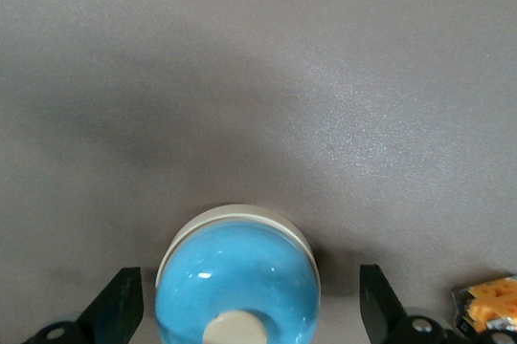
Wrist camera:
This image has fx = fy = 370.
[INFO] finger-to-blue bell at (236,289) gap: 4.8 cm.
